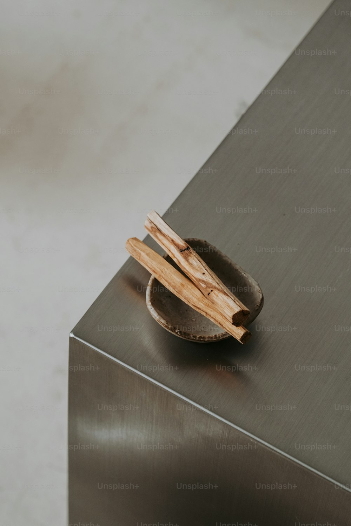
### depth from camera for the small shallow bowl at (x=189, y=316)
573 mm

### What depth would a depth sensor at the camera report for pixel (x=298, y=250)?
616 mm

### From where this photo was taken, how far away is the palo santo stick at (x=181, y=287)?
557 mm

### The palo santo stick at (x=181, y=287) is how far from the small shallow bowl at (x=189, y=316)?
25 mm

